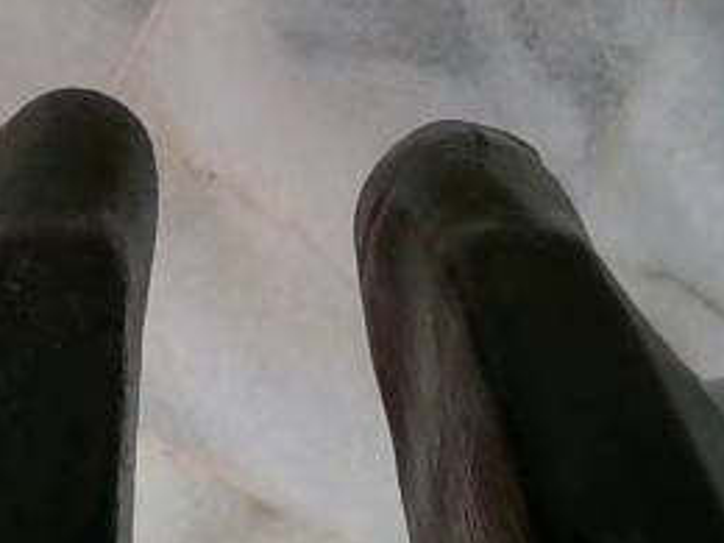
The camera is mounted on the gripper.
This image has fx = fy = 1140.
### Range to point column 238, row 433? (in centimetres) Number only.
65.2

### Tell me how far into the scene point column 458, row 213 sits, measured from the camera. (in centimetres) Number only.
8.1

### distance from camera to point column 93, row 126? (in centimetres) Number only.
9.3

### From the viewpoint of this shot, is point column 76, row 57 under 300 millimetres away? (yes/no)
no

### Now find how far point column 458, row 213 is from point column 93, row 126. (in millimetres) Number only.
33

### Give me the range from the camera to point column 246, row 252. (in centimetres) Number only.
65.5

